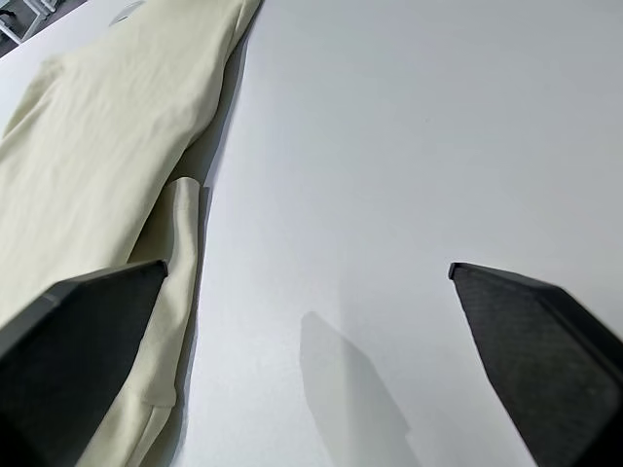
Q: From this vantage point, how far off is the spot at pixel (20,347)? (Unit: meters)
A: Roughly 0.048m from the viewpoint.
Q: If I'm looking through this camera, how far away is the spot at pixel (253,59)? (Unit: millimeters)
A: 215mm from the camera.
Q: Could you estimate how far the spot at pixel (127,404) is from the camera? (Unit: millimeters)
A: Roughly 126mm from the viewpoint.
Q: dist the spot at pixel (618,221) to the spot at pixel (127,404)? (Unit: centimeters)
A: I'd say 19.9cm.
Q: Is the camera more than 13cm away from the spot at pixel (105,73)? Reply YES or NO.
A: YES
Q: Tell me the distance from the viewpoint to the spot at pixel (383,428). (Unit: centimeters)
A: Close to 9.9cm.
